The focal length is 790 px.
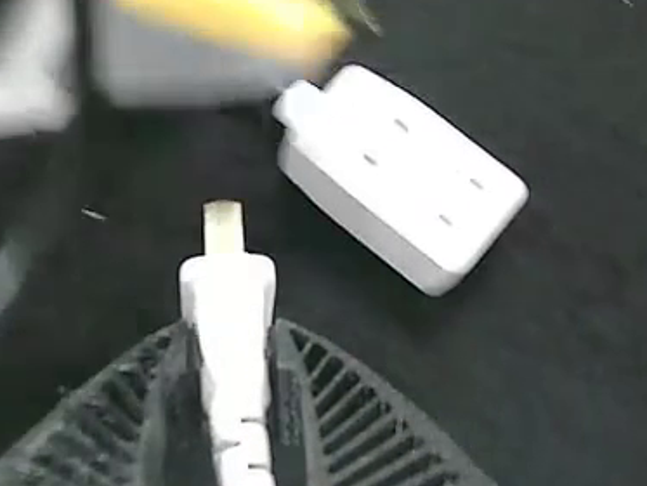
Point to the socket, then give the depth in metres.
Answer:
(406, 176), 0.168 metres

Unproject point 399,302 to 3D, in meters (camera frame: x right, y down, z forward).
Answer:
(0.017, 0.014, 0.179)

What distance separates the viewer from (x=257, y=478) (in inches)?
4.61

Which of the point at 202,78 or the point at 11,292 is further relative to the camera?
the point at 11,292

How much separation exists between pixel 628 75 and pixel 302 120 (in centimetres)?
9.3

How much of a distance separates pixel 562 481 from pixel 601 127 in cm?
8.8

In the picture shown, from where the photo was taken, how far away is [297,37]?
0.135 metres

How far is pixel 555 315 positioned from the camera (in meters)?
0.182

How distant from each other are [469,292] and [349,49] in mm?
69

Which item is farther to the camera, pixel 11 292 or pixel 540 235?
pixel 540 235

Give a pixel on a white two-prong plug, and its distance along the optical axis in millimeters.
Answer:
(226,287), 122 millimeters

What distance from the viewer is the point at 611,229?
0.192 meters

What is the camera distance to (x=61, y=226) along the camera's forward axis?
0.175 m

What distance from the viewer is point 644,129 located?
0.203 m

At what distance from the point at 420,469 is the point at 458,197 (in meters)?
0.082

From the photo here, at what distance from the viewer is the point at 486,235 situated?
0.165m

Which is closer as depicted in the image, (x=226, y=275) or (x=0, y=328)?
(x=226, y=275)

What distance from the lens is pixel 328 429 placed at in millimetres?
104

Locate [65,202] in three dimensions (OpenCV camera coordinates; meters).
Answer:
(-0.059, -0.009, 0.177)
